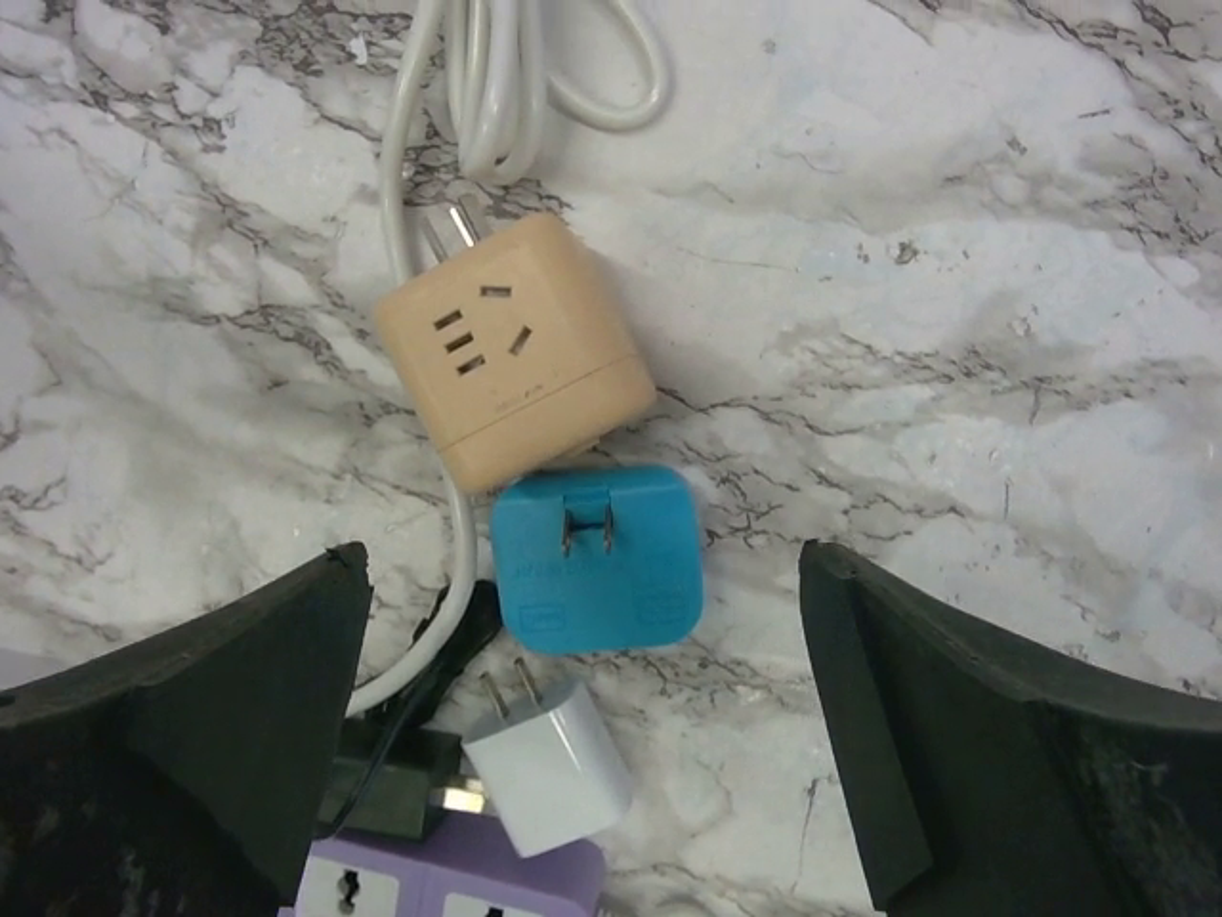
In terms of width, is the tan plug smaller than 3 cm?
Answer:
no
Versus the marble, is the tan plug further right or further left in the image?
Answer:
left
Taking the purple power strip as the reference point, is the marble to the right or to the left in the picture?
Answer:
right
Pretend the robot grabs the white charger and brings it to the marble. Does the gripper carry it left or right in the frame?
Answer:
right
